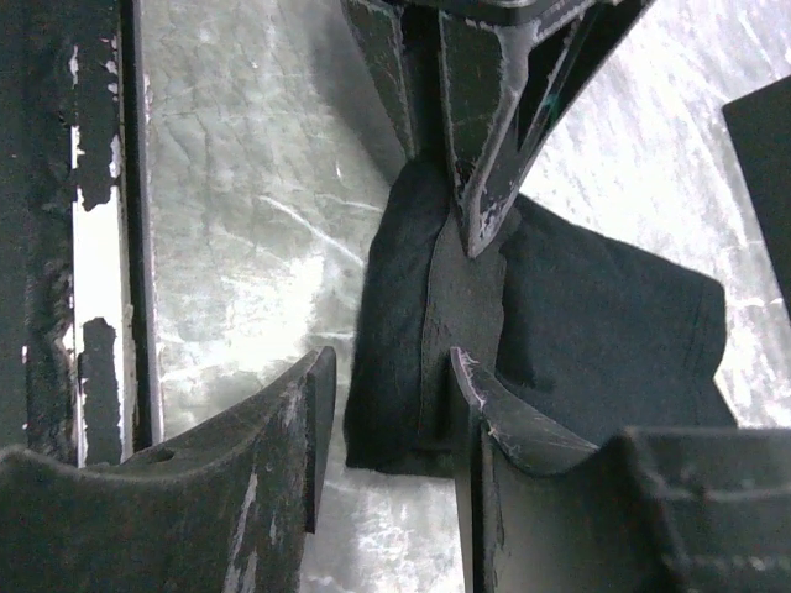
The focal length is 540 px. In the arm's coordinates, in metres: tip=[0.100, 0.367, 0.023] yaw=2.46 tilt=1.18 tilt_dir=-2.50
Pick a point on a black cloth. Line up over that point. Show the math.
Black cloth: pixel (595, 321)
Spot straight below the gripper: (383, 363)
Offset right in the image: about 0.101 m
Offset up in the image: about 0.024 m
Image right, in the arm's axes = (cos(yaw), sin(yaw)) = (cos(2.46), sin(2.46)) = (-0.777, 0.630)
Image up, in the arm's axes = (-sin(yaw), cos(yaw)) = (-0.630, -0.777)
Move = offset right * image right + offset up * image up = 0.101 * (-0.777, 0.630) + 0.024 * (-0.630, -0.777) = (-0.094, 0.045) m
Target = tip + move = (0.100, 0.367) + (-0.094, 0.045) = (0.006, 0.412) m
Distance to move = sqrt((-0.094)^2 + 0.045^2) = 0.104 m
Lined up to begin with (within 0.02 m)? 0.104 >= 0.02, so no
